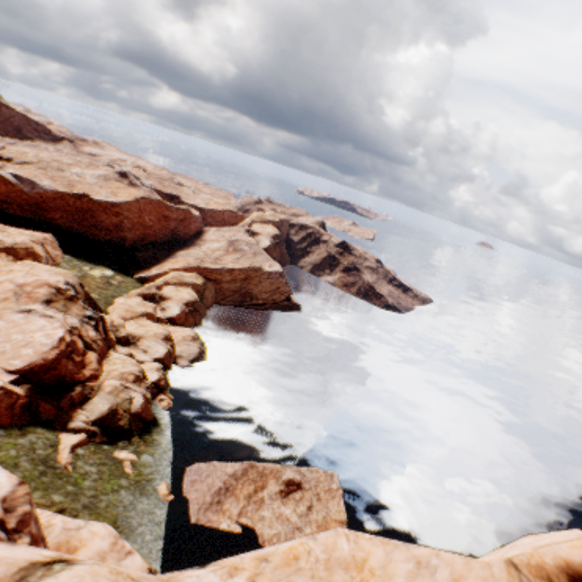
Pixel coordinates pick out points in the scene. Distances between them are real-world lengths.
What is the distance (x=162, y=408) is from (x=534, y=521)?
1542 inches

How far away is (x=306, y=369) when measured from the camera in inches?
2672

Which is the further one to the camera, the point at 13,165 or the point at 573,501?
the point at 13,165

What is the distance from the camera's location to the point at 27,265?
167 ft

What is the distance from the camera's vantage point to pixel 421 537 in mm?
41136

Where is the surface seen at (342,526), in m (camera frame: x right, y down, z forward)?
(4.32, 19.11, 38.99)

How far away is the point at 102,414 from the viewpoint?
4143cm

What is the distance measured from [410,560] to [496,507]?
4375cm

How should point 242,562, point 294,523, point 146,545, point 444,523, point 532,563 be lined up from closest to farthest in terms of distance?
point 242,562 → point 532,563 → point 146,545 → point 294,523 → point 444,523

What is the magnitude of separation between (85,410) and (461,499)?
36.0m

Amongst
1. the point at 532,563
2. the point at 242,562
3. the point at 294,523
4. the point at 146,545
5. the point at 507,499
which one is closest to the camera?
the point at 242,562

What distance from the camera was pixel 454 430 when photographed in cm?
6193

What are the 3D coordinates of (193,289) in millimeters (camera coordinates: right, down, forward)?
(-13434, 237, 75229)

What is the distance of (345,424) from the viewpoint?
185 feet

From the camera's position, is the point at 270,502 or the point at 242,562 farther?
the point at 270,502

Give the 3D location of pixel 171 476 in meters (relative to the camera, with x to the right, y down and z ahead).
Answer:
(-9.41, 15.31, 41.57)

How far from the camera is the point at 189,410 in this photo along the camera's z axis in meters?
51.4

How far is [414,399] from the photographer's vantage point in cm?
6778

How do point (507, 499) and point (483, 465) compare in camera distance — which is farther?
point (483, 465)

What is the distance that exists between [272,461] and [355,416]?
1550 cm

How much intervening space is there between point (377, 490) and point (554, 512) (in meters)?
21.2

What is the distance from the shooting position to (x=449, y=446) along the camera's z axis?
57705 millimetres

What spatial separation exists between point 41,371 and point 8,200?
4204 centimetres
